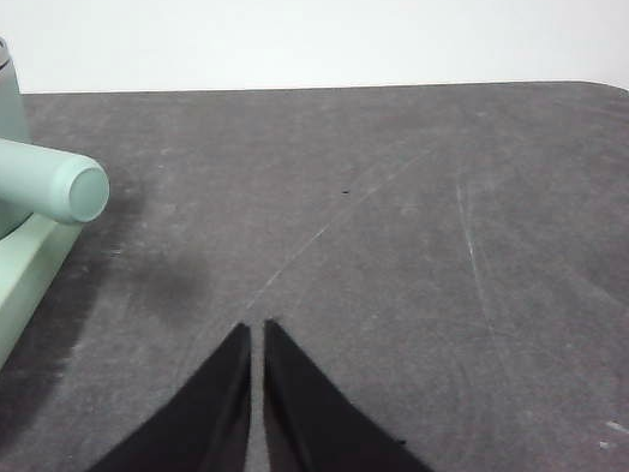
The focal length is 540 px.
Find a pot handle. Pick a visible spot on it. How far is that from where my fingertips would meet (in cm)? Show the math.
Where the fingertips would meet: at (258, 341), depth: about 12.3 cm
Pot handle: at (28, 177), depth: about 23.9 cm
Ahead = object depth - fingertip depth = 23.9 - 12.3 = 11.6 cm
Right of the fingertips: about -10.1 cm
Down from the fingertips: about -4.5 cm
Total distance = sqrt(ahead^2 + right^2 + down^2) = sqrt(11.6^2 + (-10.1)^2 + (-4.5)^2) = 16.0 cm
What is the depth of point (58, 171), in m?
0.23
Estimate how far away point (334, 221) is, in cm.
42.6
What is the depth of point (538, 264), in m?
0.37
